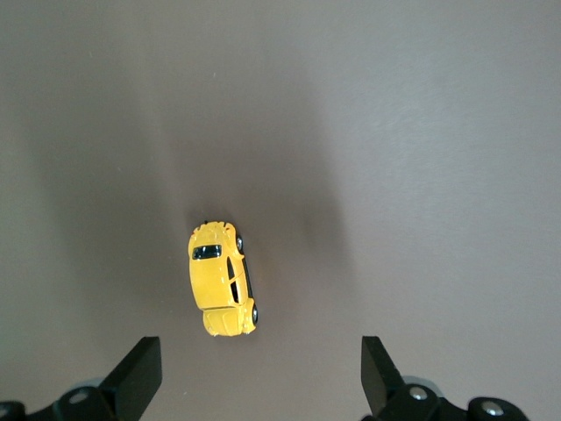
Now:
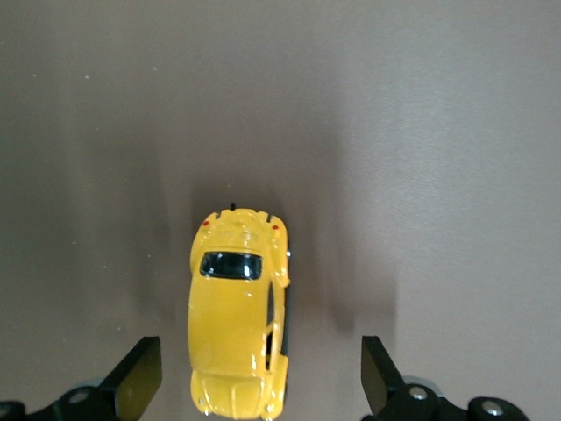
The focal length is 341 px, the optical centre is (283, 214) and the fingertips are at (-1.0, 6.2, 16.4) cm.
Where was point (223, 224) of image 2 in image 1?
[201, 231]
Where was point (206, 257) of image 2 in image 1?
[195, 250]
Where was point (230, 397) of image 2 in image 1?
[223, 323]
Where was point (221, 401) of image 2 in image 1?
[219, 326]
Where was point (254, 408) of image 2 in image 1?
[237, 327]
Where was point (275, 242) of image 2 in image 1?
[229, 236]
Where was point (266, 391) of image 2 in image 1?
[240, 315]
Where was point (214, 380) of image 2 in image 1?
[212, 314]
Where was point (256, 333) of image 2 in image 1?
[225, 282]
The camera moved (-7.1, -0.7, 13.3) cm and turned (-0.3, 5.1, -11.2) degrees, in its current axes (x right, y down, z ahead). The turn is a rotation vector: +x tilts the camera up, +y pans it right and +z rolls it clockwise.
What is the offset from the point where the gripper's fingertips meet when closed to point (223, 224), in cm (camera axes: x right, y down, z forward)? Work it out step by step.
Match in image 1: (201, 231)
Lens distortion: small
Corrected for the turn = (201, 231) rotated by (0.3, -5.1, 11.2) degrees = (167, 210)
Disparity in x = 167 - 223 = -56 px
Pixels from centre = 167 - 283 = -116 px
Depth = (focal length · move right - pixels from centre · move ahead) / disparity = (341 · (-7.1) - (-116) · 13.3) / (-56) = (-2421.1 - (-1542.8)) / (-56) = -878.3 / (-56) = 15.7 cm
Right of the camera = (x - centre x) · depth / focal length = (223 - 283) · 15.7 / 341 = -2.8 cm
Down from the camera = (y - centre y) · depth / focal length = (224 - 214) · 15.7 / 341 = 0.5 cm
From the fingertips = (right, down, depth) - fingertips = (-2.8, 0.5, 15.7) - (-1.0, 6.2, 16.4) = (-1.8, -5.7, -0.7) cm
Would the fingertips close on that exact spot? no
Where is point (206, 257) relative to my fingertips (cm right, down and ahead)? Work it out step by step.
Match in image 1: (195, 250)
Lens distortion: small
Corrected for the turn = (195, 250) rotated by (0.3, -5.1, 11.2) degrees = (157, 228)
Disparity in x = 157 - 206 = -49 px
Pixels from centre = 157 - 283 = -126 px
Depth = (focal length · move right - pixels from centre · move ahead) / disparity = (341 · (-7.1) - (-126) · 13.3) / (-49) = (-2421.1 - (-1675.8)) / (-49) = -745.3 / (-49) = 15.2 cm
Right of the camera = (x - centre x) · depth / focal length = (206 - 283) · 15.2 / 341 = -3.4 cm
Down from the camera = (y - centre y) · depth / focal length = (257 - 214) · 15.2 / 341 = 1.9 cm
From the fingertips = (right, down, depth) - fingertips = (-3.4, 1.9, 15.2) - (-1.0, 6.2, 16.4) = (-2.4, -4.3, -1.2) cm
Would the fingertips close on that exact spot? no
